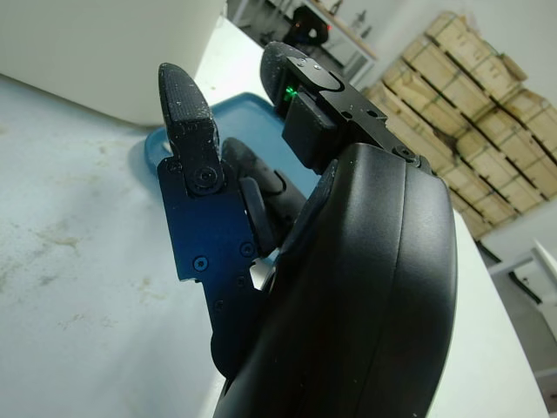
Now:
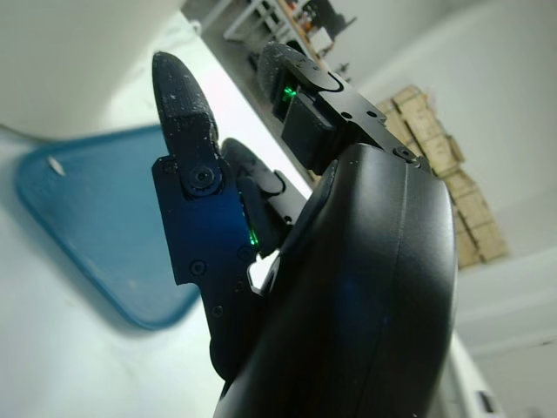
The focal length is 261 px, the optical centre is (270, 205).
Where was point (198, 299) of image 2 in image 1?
hidden
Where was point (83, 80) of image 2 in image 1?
[180, 55]
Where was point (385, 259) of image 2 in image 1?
on the gripper
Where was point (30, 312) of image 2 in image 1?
hidden
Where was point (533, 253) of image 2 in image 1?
out of view
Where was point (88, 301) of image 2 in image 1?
hidden
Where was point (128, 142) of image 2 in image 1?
hidden
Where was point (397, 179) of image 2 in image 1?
on the gripper
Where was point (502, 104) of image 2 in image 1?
[552, 4]
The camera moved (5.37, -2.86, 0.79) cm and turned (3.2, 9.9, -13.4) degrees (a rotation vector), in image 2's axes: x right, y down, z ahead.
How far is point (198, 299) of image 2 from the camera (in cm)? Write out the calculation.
Match in image 1: hidden, so can't triangulate
Depth ≈ 24.6 cm
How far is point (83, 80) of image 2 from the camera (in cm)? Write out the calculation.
Match in image 1: (180, 55)
Lens distortion: small
Without the rotation = (180, 55) rotated by (-3.2, -9.9, 13.4) degrees = (168, 42)
Shift in x = 168 - 83 = 85 px
Pixels from centre = 168 - 270 = -102 px
Depth = (focal length · move right - pixels from centre · move ahead) / shift = (261 · 5.37 - (-102) · 0.79) / 85 = (1401.57 - (-80.58)) / 85 = 1482.15 / 85 = 17.4 cm
